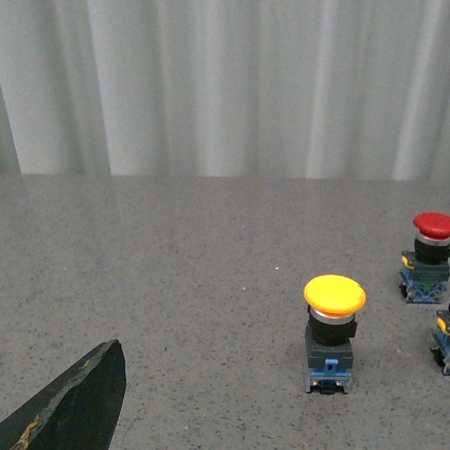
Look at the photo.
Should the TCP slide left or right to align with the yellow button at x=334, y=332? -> right
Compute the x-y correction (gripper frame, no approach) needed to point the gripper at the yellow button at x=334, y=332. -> 4.1 cm right, 10.4 cm down
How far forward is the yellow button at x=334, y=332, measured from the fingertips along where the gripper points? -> about 12.8 cm
